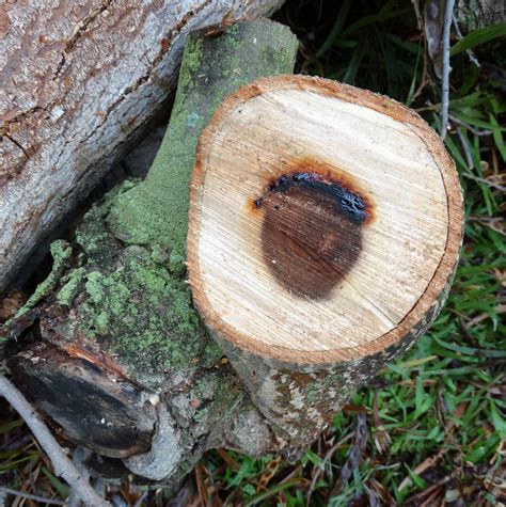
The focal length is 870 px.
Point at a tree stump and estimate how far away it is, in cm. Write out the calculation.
Position in the image: (319, 239)
Opposite edges: (300, 444), (332, 82)
Apparent size = sqrt((332 - 300)^2 + (444 - 82)^2) = 363 px
Physical size ≈ 28.2 cm
Distance = focal length * physical size / apparent size = 870 * 28.2 / 363 = 67.6 cm
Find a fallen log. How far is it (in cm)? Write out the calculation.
Position in the image: (142, 298)
Opposite edges: (107, 455), (212, 32)
Apparent size = sqrt((212 - 107)^2 + (455 - 32)^2) = 436 px
Physical size ≈ 35.8 cm
Distance = focal length * physical size / apparent size = 870 * 35.8 / 436 = 71.4 cm
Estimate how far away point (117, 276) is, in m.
0.715
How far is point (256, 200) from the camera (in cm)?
69.1
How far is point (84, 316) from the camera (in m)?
0.700
